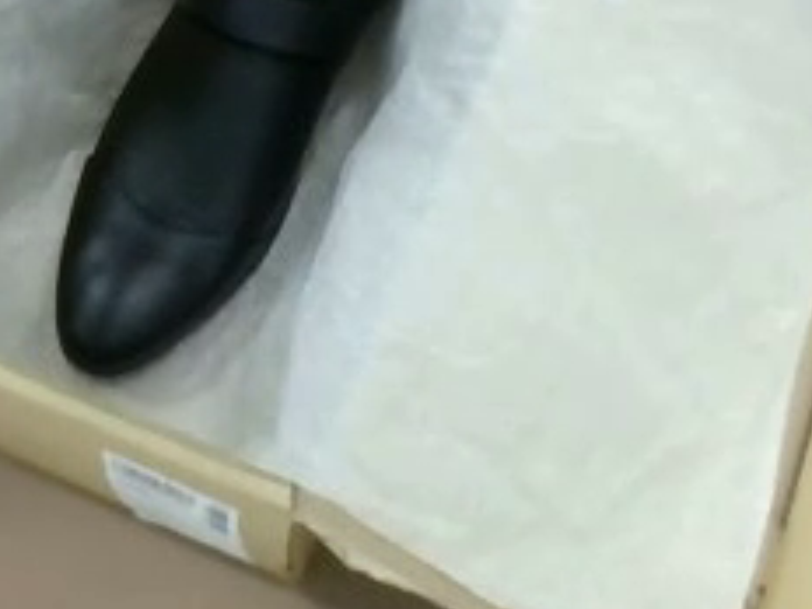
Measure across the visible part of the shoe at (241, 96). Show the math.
Physical span ≈ 7.5 cm
Opposite edges: (148, 51), (308, 130)
Span in the image = √((308 − 148)² + (130 − 51)²) = 178 px
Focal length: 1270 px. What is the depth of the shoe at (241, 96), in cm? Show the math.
Depth = focal length × physical span ÷ span in the image = 1270 × 7.5 ÷ 178 = 53.5 cm
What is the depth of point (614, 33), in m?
0.463
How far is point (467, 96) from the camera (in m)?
0.429
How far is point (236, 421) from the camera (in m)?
0.514
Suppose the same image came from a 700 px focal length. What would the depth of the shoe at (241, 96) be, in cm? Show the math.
Depth = focal length × physical span ÷ span in the image = 700 × 7.5 ÷ 178 = 29.5 cm
